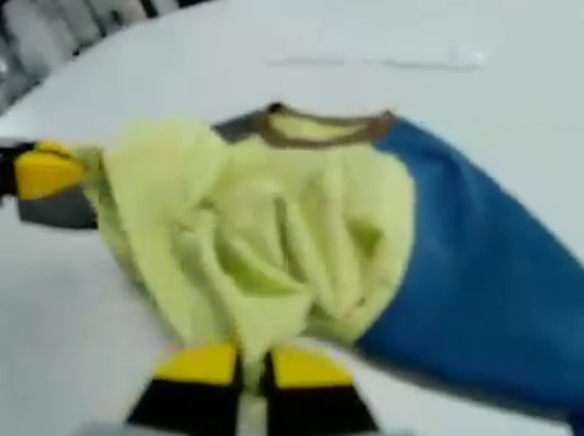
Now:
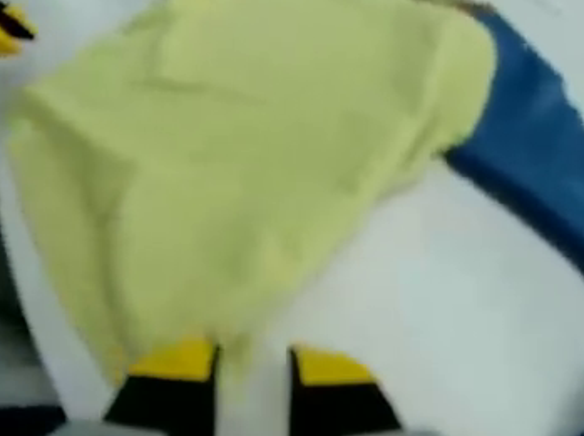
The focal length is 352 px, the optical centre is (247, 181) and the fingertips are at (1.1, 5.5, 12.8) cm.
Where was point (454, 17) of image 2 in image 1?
[353, 153]
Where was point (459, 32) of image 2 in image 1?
[363, 170]
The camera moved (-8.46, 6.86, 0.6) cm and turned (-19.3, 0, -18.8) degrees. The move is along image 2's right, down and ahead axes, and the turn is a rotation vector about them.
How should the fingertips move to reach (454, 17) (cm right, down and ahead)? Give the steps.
Same point in image 1: (353, 153)
Lens distortion: too large to triangulate
Depth ≈ 22.8 cm
Right of the camera ≈ 16.9 cm
Down from the camera ≈ -13.5 cm
From the fingertips = (right, down, depth) − fingertips = (16.9, -13.5, 22.8) − (1.1, 5.5, 12.8) = (15.8, -19.0, 10.0) cm
Between the fingers? no
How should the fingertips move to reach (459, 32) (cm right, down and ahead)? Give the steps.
Same point in image 1: (363, 170)
Lens distortion: too large to triangulate
Depth ≈ 21.5 cm
Right of the camera ≈ 16.2 cm
Down from the camera ≈ -11.4 cm
From the fingertips = (right, down, depth) − fingertips = (16.2, -11.4, 21.5) − (1.1, 5.5, 12.8) = (15.1, -16.9, 8.7) cm
Between the fingers? no
